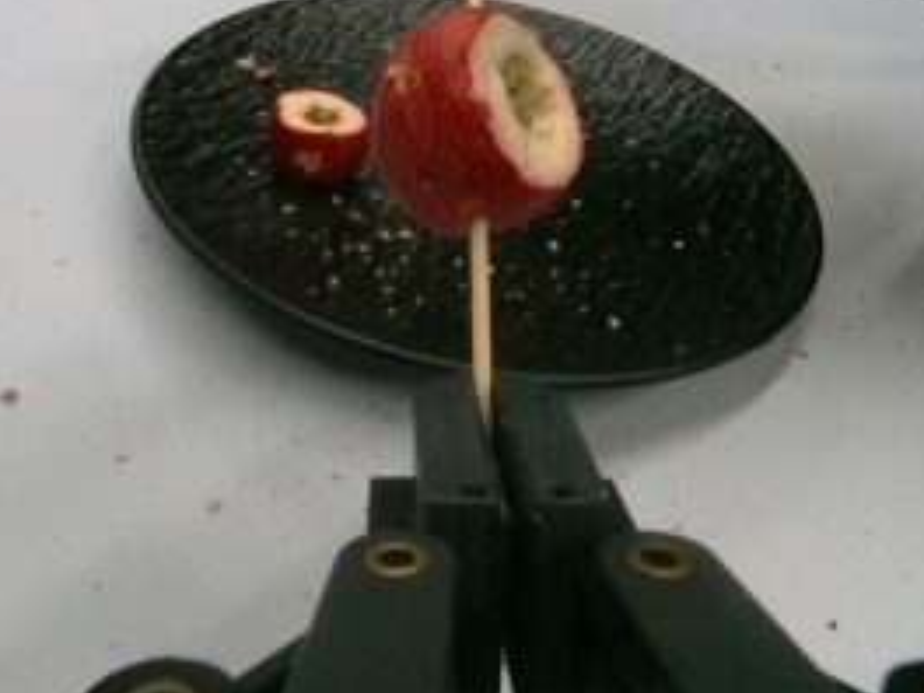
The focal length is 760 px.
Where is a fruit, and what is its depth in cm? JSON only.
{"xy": [477, 131], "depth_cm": 8.1}
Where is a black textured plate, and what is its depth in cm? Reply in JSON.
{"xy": [652, 281], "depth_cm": 21.3}
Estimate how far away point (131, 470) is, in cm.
16.4
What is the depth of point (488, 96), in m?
0.080
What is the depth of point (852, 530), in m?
0.179
